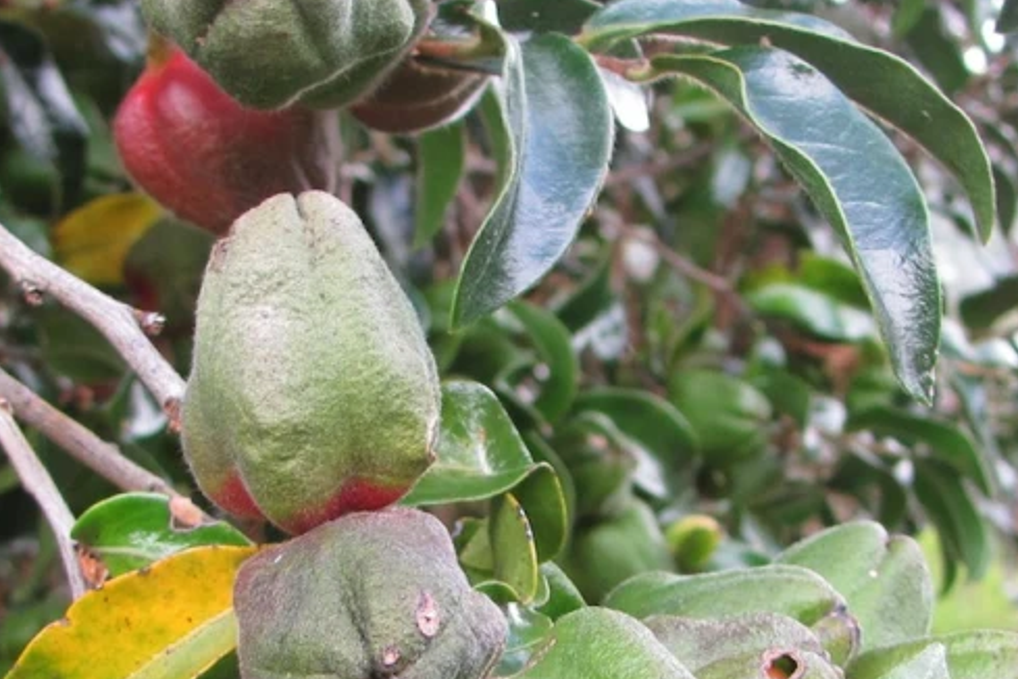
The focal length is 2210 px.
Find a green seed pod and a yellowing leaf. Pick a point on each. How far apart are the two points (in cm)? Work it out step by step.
Green seed pod: pixel (304, 371), depth ≈ 24.2 cm
Yellowing leaf: pixel (105, 669), depth ≈ 25.9 cm
Difference in the image plane ≈ 4.2 cm
Depth difference = 25.9 - 24.2 = 1.7 cm
Straight-line distance = √(difference in the image plane² + depth difference²) = √(4.2² + 1.7²) = 4.5 cm
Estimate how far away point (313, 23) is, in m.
0.26
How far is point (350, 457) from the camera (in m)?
0.25
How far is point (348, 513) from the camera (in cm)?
25.2
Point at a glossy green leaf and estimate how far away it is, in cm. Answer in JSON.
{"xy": [829, 59], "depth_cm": 28.7}
